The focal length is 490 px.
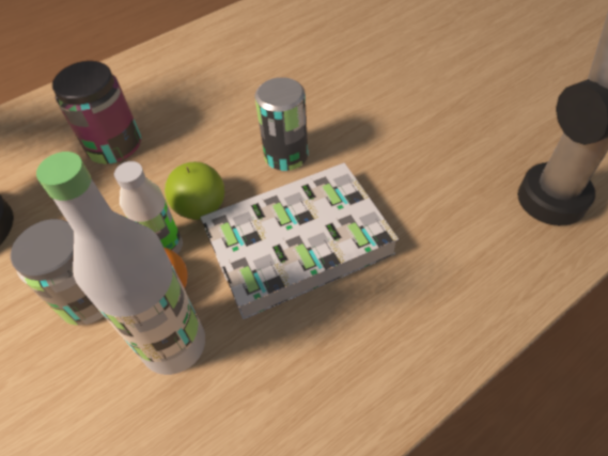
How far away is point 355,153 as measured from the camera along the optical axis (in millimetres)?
740

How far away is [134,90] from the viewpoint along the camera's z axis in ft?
2.781

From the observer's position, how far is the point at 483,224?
25.79 inches

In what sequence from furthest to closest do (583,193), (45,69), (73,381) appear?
(45,69) > (583,193) > (73,381)

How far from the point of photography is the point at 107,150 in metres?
0.718

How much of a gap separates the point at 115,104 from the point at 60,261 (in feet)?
0.892

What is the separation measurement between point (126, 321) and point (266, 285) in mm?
178

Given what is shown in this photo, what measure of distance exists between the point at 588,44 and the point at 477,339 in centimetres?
61.9

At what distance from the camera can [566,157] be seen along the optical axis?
58.3 centimetres

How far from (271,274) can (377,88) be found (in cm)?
40.9

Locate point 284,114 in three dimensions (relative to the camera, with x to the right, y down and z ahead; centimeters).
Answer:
(-2.5, -14.5, 63.2)

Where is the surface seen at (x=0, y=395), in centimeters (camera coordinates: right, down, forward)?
(-33.8, 18.7, 54.7)

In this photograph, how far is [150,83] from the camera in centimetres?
85.6

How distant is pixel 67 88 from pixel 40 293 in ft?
0.947

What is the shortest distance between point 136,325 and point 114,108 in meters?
0.363

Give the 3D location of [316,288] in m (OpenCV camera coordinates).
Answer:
(0.016, 0.075, 0.609)

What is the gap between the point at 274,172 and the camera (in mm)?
724

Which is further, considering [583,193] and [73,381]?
[583,193]

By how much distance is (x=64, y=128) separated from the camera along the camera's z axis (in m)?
0.798

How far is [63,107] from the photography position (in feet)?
2.167

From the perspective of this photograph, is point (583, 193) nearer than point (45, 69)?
Yes

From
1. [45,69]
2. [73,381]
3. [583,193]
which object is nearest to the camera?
[73,381]
